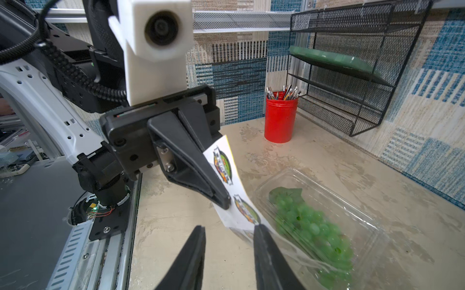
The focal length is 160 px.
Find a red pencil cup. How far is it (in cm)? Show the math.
Location: (280, 113)
Edges: (279, 143), (282, 100)
Apparent span = √((282 − 279)² + (143 − 100)²) = 43 px
Actual span ≈ 15.2 cm
Distance from the camera = focal length × actual span ÷ apparent span = 160 × 15.2 ÷ 43 = 56.6 cm
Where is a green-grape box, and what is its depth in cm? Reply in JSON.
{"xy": [341, 239], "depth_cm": 28.7}
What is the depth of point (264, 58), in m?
0.724
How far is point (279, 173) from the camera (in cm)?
49.5
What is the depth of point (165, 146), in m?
0.133
